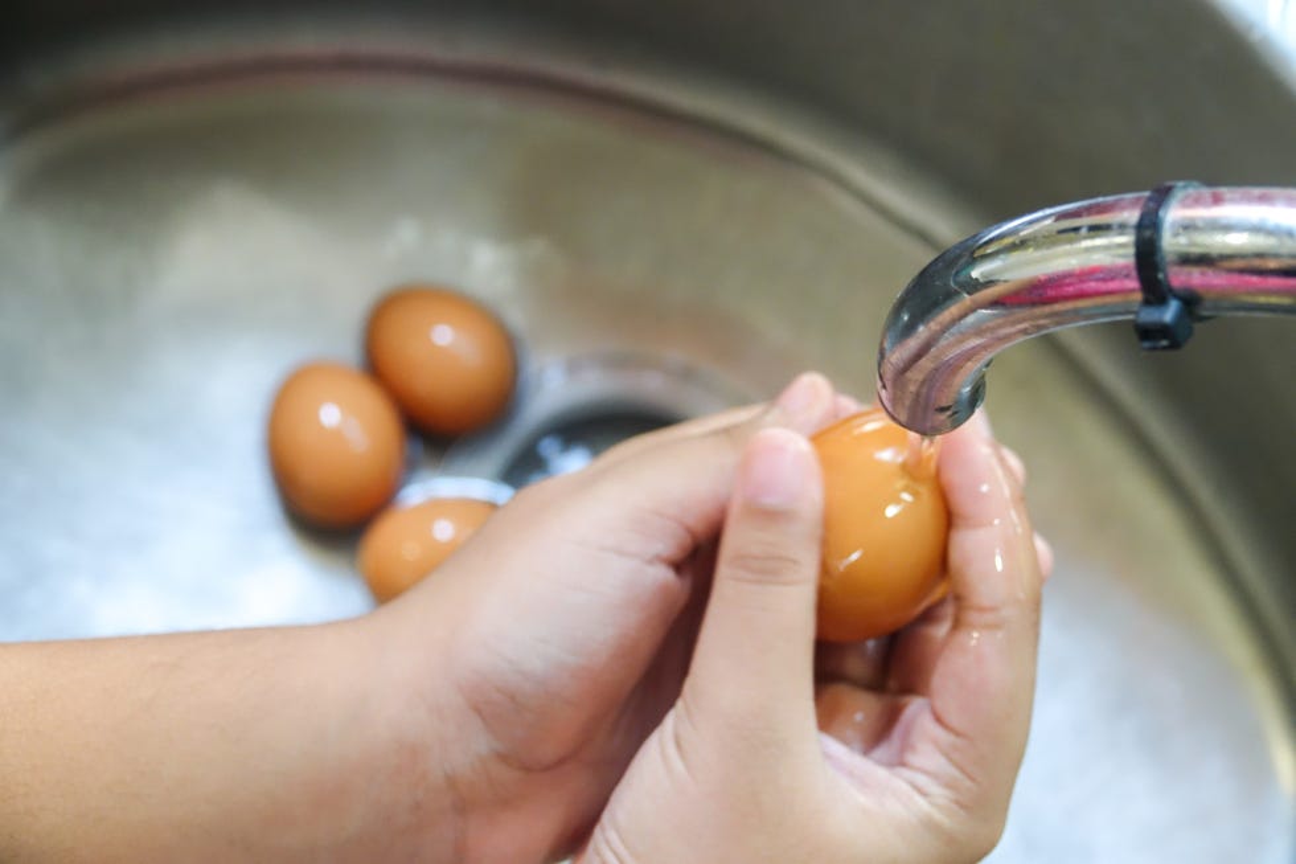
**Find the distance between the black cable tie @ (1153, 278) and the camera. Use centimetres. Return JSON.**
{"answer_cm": 33.2}

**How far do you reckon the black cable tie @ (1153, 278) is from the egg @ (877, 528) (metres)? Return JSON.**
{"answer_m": 0.135}

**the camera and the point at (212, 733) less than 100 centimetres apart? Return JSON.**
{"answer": true}

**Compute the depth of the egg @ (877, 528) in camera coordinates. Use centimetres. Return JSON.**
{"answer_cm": 45.1}

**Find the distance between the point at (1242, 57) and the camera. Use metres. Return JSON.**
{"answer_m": 0.550}

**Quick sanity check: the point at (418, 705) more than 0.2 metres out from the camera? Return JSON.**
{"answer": true}

